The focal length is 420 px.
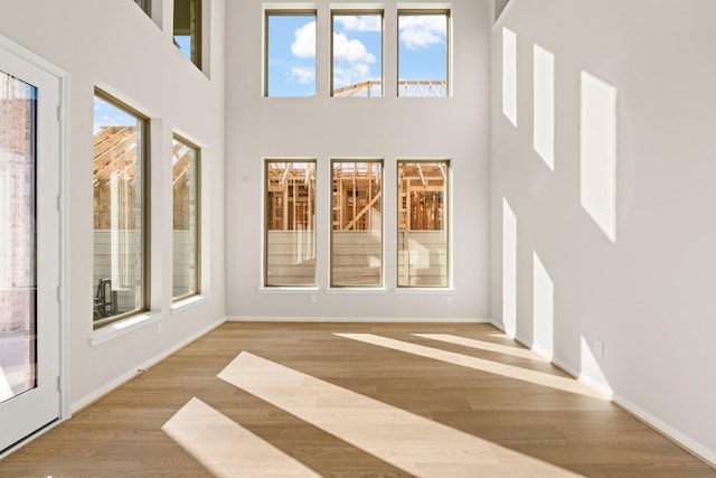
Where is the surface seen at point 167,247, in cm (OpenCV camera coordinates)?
(-187, 9, 410)

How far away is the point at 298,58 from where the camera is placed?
5996 mm

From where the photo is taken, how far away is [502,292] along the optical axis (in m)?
5.23

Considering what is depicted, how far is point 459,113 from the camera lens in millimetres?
5750

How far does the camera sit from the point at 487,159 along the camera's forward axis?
5.74 metres

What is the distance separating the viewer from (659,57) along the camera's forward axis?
2.52 meters

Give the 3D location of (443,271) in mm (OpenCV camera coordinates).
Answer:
(1217, 462, 5961)

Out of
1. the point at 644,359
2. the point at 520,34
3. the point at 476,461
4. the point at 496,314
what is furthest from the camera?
the point at 496,314

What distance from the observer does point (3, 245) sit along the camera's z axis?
2250 mm

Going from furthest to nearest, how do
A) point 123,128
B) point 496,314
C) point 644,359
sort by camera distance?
point 496,314 → point 123,128 → point 644,359

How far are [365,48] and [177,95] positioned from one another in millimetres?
2905

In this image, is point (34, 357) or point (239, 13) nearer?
point (34, 357)

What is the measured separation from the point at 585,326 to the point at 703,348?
3.76 feet

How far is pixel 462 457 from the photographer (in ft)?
7.26

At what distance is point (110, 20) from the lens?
3.15 metres

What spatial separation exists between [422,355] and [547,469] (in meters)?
2.05

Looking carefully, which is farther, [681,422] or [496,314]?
[496,314]

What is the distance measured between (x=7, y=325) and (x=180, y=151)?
282 centimetres

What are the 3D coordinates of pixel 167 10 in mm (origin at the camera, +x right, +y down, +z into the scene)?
(-1853, -2217, 4070)

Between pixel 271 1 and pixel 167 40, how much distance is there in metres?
2.36

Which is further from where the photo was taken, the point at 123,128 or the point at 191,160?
the point at 191,160

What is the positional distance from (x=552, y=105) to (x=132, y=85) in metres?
3.67

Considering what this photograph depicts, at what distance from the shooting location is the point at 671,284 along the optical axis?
7.92 ft
